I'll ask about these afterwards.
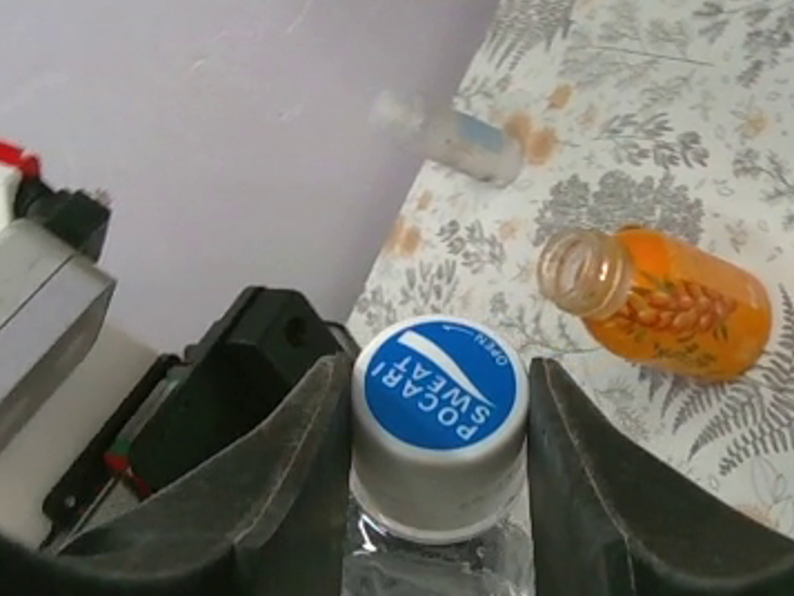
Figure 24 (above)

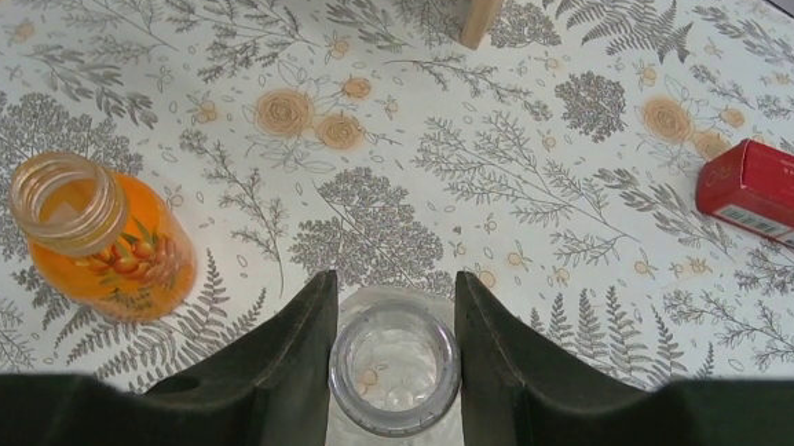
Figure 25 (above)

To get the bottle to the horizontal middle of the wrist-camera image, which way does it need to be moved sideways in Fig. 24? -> left
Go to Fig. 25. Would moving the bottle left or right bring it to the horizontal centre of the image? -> right
